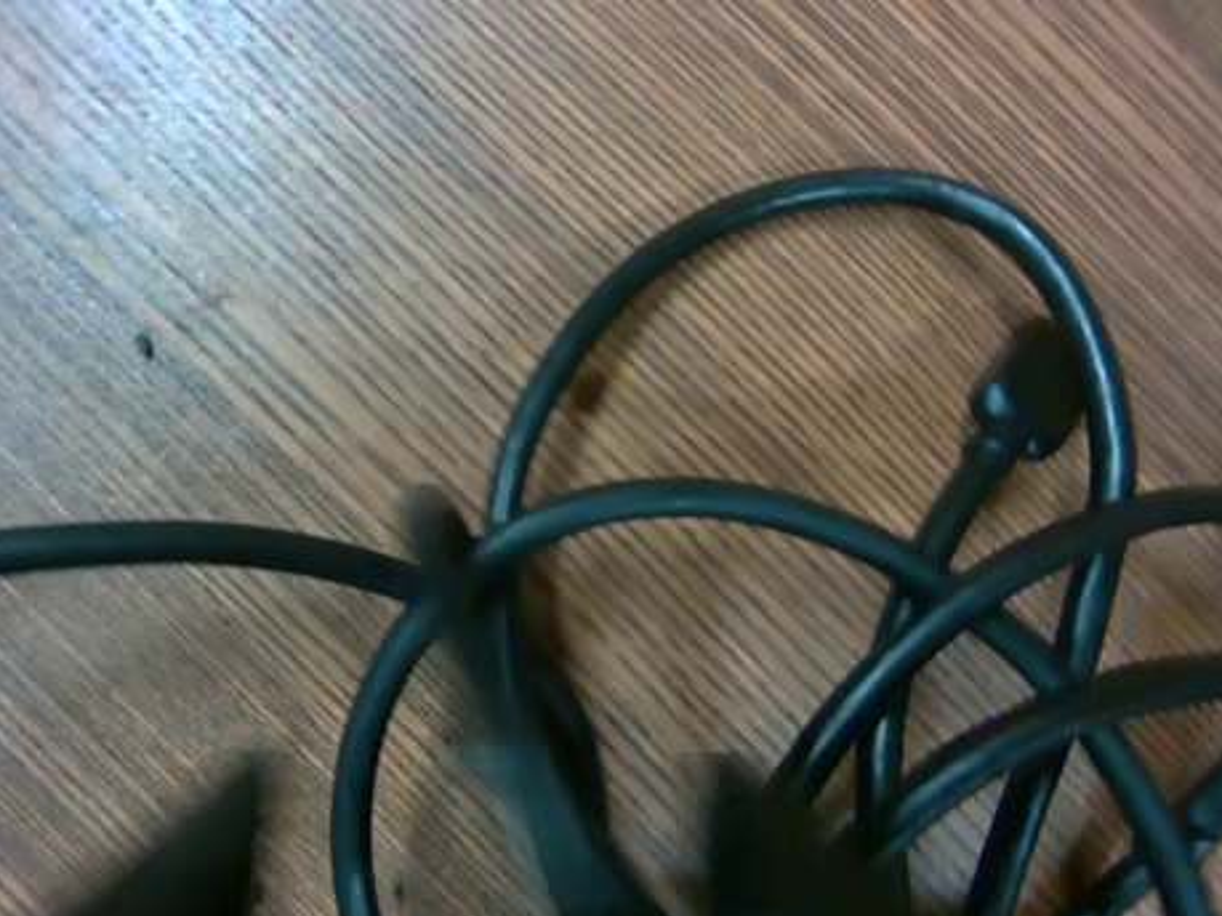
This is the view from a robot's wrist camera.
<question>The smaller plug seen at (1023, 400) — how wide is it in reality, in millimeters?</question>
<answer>18</answer>
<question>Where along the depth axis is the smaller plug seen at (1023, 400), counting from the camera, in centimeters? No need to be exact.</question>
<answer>14</answer>
